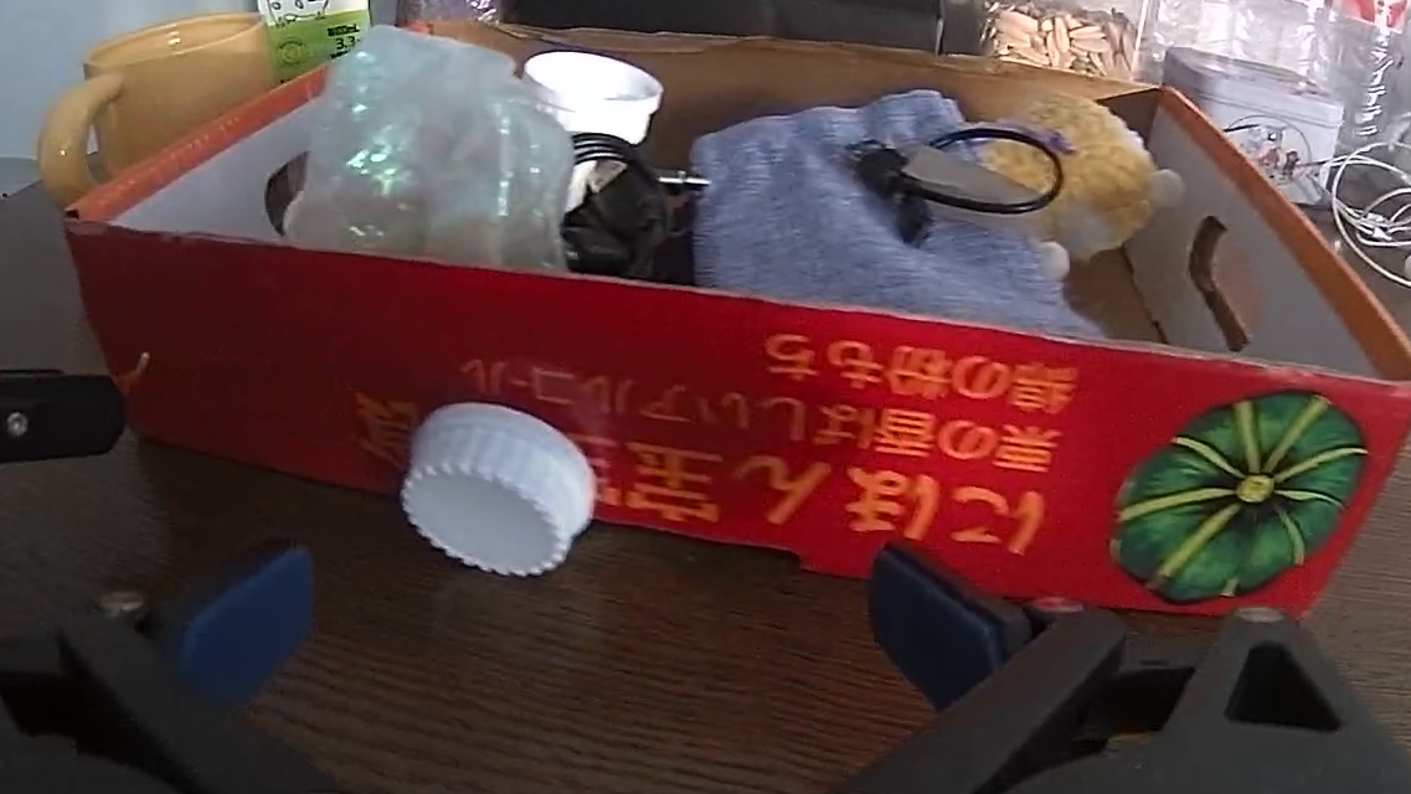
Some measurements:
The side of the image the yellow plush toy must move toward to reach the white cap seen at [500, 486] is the left.
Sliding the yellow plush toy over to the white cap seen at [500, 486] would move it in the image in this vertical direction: down.
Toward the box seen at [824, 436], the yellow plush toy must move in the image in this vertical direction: down.
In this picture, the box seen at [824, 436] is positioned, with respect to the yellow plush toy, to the left.
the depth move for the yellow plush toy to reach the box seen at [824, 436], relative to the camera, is closer
